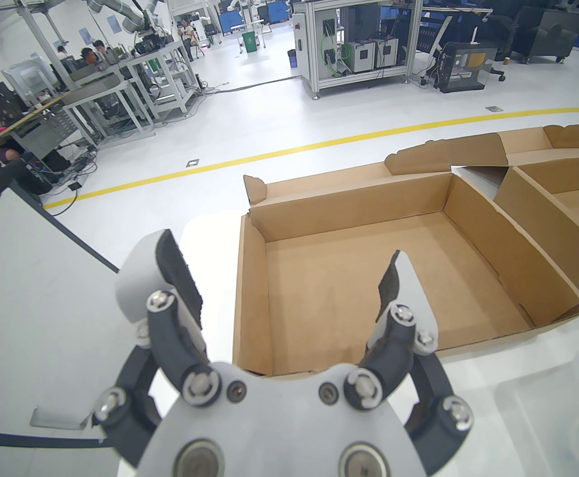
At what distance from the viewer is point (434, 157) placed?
13.91 inches

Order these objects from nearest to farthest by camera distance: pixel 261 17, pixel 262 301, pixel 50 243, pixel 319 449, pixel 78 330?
pixel 319 449, pixel 262 301, pixel 50 243, pixel 78 330, pixel 261 17

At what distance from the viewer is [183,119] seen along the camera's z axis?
312.3 centimetres

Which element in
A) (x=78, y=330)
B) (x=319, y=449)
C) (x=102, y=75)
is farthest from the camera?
(x=102, y=75)

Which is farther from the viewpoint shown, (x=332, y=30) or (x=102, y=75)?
(x=102, y=75)

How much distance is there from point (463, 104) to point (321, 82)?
1556 mm

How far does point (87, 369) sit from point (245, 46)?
7.095 m

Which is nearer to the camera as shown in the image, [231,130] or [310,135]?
[310,135]

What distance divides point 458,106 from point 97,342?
3.129 meters

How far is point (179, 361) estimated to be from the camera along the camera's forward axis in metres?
0.066

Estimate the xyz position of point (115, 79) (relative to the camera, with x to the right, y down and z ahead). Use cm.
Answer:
(-225.8, -218.6, 271.0)

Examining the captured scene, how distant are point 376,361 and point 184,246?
15.60 inches

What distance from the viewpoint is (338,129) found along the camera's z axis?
6.856 ft

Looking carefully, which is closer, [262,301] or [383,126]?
[262,301]

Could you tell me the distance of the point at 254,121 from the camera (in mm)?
2575

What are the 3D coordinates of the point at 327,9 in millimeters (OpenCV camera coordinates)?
(469, -2412, 2071)

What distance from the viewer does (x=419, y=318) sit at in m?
0.086

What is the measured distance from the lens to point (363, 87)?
2692 mm

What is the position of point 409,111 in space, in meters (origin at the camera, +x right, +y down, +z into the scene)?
(1.282, -1.310, 2.103)

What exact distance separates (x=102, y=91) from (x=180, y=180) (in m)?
2.037

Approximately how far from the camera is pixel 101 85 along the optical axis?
8.527 ft

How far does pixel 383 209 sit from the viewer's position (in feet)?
1.104

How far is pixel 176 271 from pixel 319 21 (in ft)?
10.409
